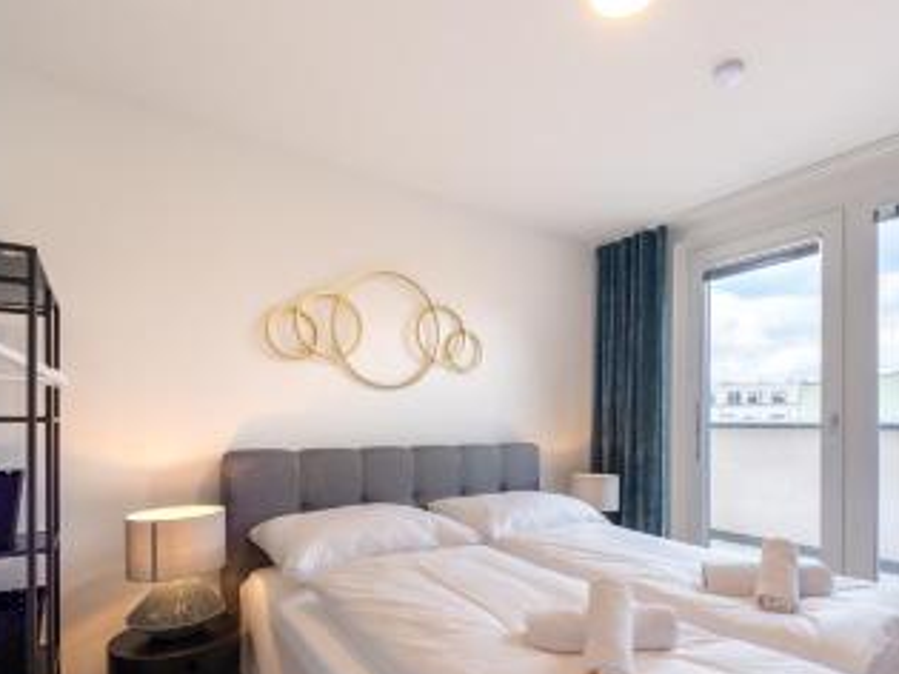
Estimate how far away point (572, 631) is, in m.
1.227
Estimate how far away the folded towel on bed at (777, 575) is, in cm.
148.9
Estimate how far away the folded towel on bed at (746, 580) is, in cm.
158.2
